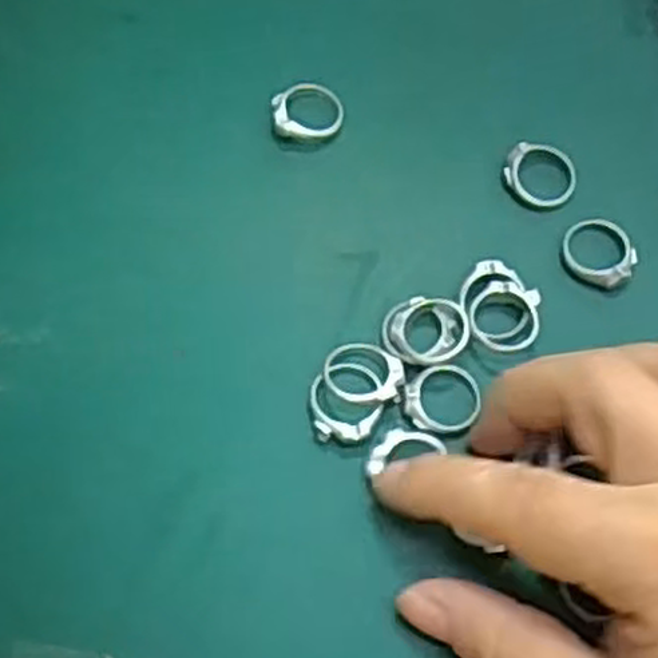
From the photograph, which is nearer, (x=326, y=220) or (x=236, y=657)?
(x=236, y=657)

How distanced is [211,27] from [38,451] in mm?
143

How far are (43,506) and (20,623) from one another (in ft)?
0.10

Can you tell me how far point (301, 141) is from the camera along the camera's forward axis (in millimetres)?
298

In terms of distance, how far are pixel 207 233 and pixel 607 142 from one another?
0.409 ft

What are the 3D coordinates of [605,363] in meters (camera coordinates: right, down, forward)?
(0.065, 0.008, 0.233)

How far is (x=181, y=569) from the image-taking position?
25.7 cm

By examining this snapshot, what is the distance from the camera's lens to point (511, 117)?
30.6 cm

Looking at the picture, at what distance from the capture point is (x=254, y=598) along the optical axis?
256 millimetres

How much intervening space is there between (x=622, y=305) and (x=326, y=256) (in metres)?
0.09

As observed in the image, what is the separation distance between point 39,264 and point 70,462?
0.06 meters

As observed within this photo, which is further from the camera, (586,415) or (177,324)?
(177,324)

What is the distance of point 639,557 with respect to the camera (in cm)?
20.5

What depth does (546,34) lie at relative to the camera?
31.7 cm

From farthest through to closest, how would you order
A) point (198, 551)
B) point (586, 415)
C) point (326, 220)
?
1. point (326, 220)
2. point (198, 551)
3. point (586, 415)

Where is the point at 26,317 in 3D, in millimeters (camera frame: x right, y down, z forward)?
(-85, -3, 280)

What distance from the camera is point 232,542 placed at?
0.851ft

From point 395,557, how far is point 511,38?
16.8 cm

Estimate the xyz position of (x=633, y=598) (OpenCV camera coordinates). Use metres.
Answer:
(0.063, 0.056, 0.206)

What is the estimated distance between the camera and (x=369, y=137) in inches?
11.94

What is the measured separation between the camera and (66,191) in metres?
0.29

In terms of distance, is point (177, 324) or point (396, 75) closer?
point (177, 324)

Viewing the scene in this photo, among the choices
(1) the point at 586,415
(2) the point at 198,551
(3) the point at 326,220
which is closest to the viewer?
(1) the point at 586,415
